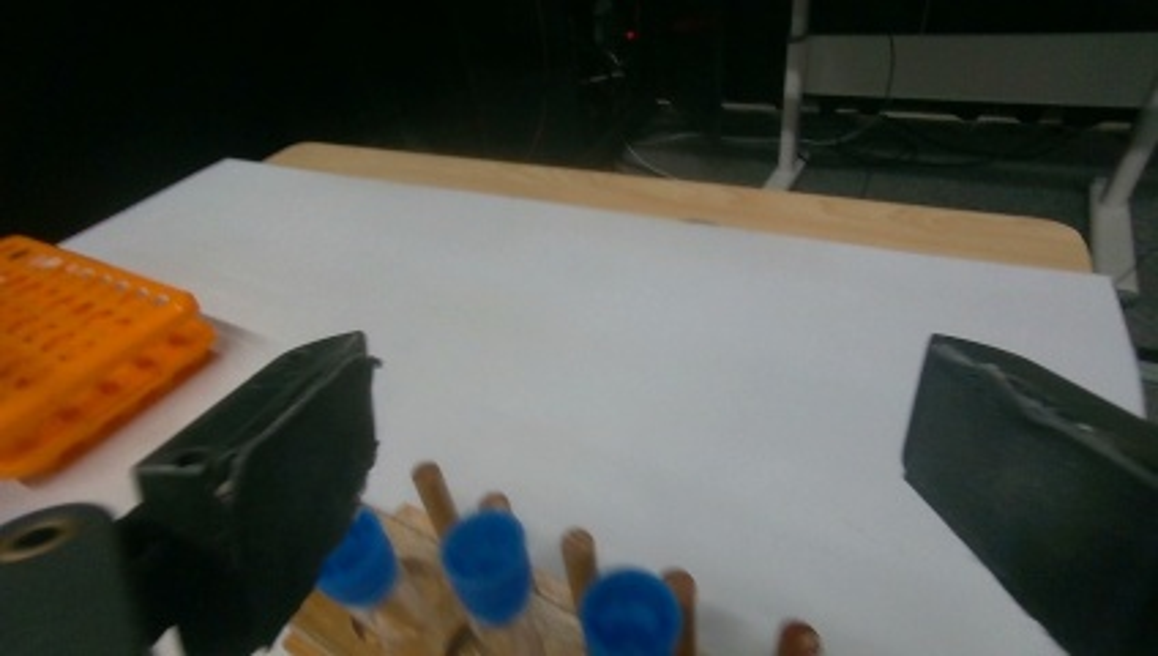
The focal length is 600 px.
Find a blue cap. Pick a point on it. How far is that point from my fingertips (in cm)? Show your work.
Where the fingertips would meet: at (624, 361), depth ≈ 11.2 cm
Blue cap: at (629, 608), depth ≈ 10.4 cm
Ahead = object depth - fingertip depth = 10.4 - 11.2 = -0.8 cm
Right of the fingertips ≈ 0.0 cm
Down from the fingertips ≈ 4.3 cm
Total distance = √(ahead² + right² + down²) = √((-0.8)² + 0.0² + 4.3²) = 4.4 cm
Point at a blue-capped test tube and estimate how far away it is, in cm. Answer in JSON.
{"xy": [364, 580], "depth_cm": 10.4}
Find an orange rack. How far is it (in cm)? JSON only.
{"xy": [107, 334], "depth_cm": 33.6}
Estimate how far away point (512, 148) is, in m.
1.68
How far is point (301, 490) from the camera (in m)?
0.07
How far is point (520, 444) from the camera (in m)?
0.29
